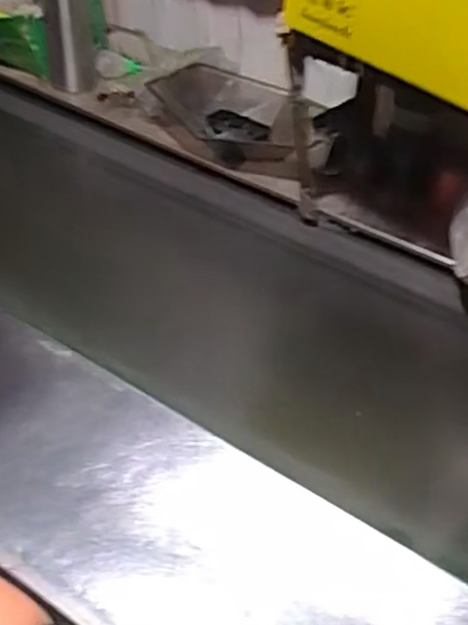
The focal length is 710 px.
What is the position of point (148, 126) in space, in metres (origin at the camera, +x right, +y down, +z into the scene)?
(-0.145, -0.320, 1.298)

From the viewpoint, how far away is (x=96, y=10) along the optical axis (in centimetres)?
144.9

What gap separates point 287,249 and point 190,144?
11.37 inches

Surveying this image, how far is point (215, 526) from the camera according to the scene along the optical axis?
0.637m

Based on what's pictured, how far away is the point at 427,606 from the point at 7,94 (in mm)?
1170

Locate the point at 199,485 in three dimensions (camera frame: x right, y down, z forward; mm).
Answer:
(-33, 165, 672)

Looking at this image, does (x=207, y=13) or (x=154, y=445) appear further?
(x=207, y=13)

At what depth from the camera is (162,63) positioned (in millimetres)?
1295

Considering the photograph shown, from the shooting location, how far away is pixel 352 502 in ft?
2.331

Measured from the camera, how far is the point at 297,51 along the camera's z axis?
0.939 metres

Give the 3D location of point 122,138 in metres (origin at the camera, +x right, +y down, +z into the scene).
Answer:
(-0.188, -0.294, 1.285)

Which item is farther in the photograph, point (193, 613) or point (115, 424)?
point (115, 424)

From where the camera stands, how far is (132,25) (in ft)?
4.657

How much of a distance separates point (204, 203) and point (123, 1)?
496 millimetres

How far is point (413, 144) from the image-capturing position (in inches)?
44.89

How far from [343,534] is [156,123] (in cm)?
88.6

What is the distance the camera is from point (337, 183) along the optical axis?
3.873 feet

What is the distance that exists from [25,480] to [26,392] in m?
0.125

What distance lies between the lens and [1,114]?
1.346 m

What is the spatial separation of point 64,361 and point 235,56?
29.67 inches

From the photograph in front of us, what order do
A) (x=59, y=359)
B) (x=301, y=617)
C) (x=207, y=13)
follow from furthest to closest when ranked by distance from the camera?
(x=207, y=13) > (x=59, y=359) > (x=301, y=617)

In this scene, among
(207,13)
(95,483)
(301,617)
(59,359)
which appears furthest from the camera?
(207,13)
